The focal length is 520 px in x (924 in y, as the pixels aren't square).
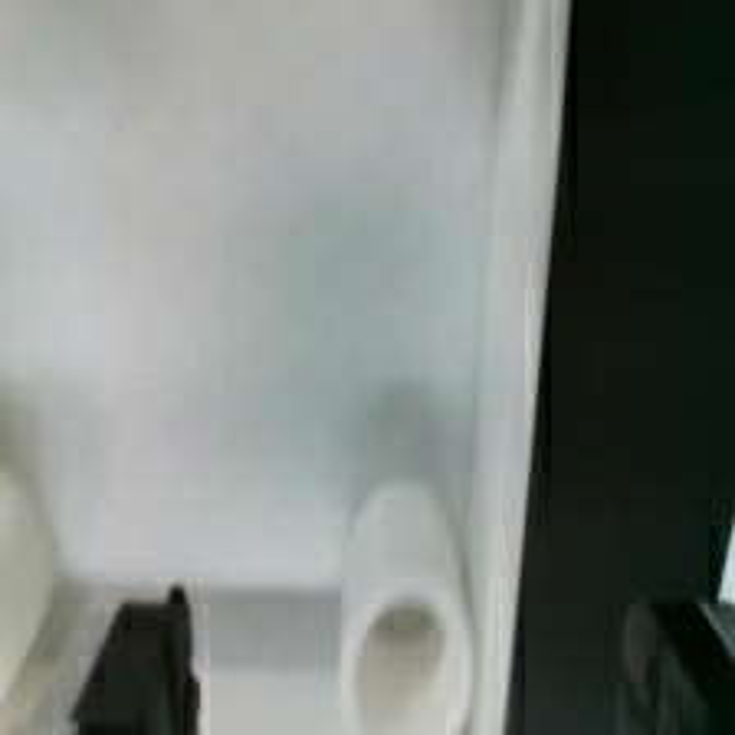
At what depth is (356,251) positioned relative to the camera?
13.5 cm

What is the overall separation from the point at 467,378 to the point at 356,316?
32mm

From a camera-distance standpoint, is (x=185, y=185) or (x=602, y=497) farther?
(x=602, y=497)

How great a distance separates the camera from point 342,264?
0.443 ft

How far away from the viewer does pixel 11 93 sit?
4.85 inches

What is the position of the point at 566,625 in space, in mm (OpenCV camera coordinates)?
(59, 46, 160)

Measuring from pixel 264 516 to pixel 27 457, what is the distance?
0.062 m

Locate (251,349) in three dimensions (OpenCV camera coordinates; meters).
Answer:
(-0.032, -0.002, 0.138)

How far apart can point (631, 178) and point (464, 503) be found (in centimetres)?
6.6

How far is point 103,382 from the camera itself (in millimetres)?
138

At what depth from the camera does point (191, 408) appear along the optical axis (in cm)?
14.1

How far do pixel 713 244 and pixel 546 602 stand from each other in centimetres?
7.3

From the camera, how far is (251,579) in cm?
15.1

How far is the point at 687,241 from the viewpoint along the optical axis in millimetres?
138

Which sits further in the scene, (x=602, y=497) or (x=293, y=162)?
(x=602, y=497)

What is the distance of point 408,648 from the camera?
0.509ft

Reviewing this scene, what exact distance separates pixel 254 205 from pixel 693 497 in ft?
0.441

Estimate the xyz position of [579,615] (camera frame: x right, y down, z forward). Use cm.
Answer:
(6.3, 4.4, 15.9)

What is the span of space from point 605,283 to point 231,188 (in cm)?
9.9

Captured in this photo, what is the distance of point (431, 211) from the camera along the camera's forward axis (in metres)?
0.134
